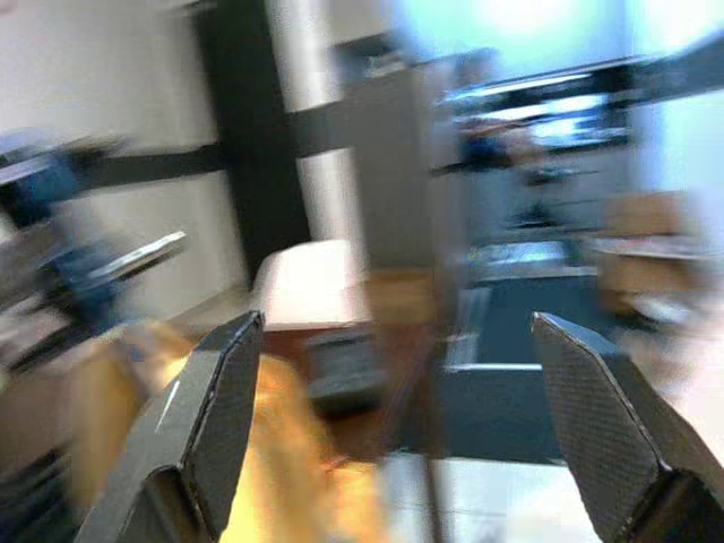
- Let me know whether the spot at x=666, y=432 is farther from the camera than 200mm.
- nope
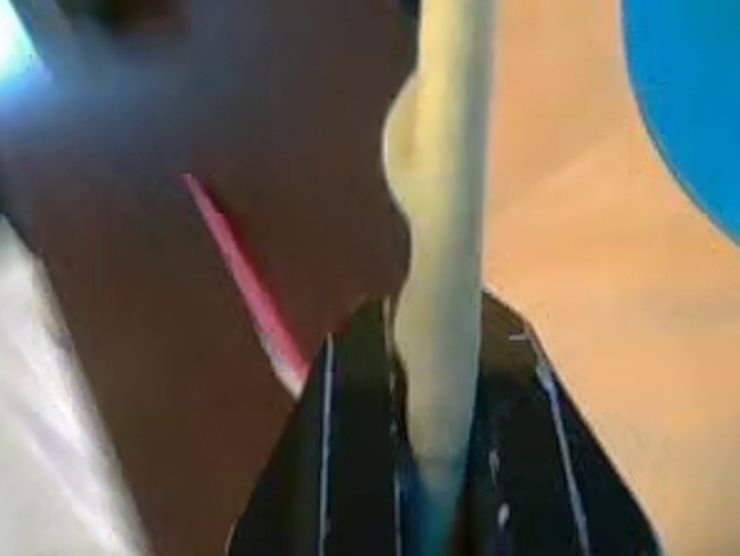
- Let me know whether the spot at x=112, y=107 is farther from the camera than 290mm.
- yep
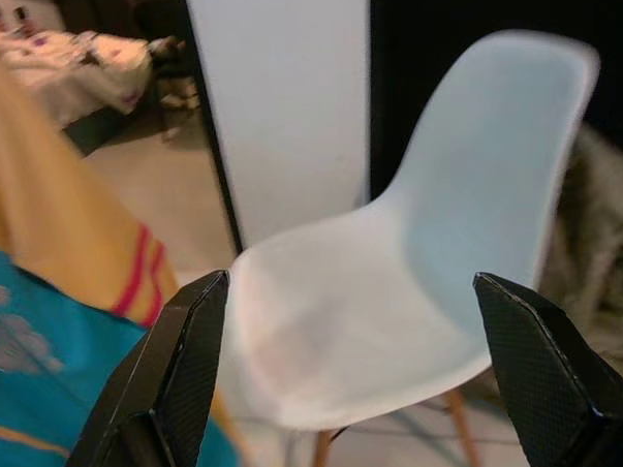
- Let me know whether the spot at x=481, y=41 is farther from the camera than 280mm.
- yep
